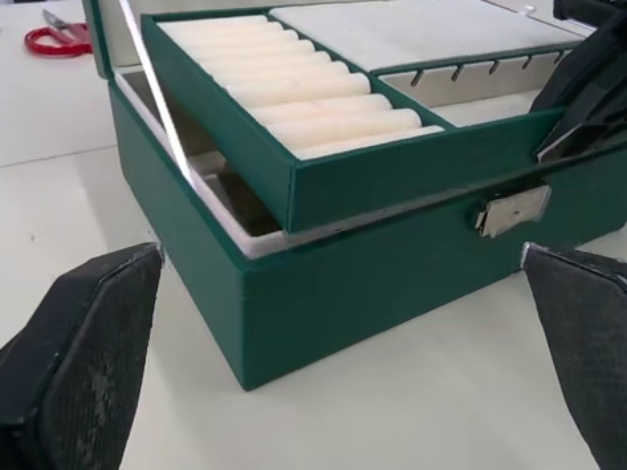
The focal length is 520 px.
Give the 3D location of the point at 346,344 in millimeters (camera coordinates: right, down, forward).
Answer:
(13, 42, 202)

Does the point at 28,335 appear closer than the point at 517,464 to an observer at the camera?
Yes

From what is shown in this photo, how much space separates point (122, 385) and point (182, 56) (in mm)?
157

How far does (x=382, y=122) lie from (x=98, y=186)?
0.18 m

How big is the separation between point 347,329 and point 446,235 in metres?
0.05

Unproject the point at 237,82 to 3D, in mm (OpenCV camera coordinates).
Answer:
(-28, -57, 192)

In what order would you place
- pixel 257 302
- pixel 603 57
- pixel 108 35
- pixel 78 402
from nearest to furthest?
pixel 78 402, pixel 257 302, pixel 603 57, pixel 108 35

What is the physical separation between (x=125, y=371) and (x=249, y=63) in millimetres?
158

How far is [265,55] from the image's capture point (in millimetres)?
219

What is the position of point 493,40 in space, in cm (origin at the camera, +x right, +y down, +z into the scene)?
(8.7, -9.4, 25.0)

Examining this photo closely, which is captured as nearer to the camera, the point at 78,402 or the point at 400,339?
the point at 78,402

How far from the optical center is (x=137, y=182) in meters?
0.26

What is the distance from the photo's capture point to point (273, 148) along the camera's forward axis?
147mm

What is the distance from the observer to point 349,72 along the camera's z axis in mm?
211

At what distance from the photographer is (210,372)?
0.630 ft

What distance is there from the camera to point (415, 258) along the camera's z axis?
0.19 metres

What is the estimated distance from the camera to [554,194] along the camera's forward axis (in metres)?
0.22

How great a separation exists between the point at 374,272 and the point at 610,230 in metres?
0.16

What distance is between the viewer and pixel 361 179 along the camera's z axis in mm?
154

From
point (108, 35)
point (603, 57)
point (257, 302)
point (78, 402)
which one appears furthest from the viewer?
point (108, 35)

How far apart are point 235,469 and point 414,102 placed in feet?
0.44

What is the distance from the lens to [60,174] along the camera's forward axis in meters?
0.29

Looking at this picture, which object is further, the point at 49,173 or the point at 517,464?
the point at 49,173
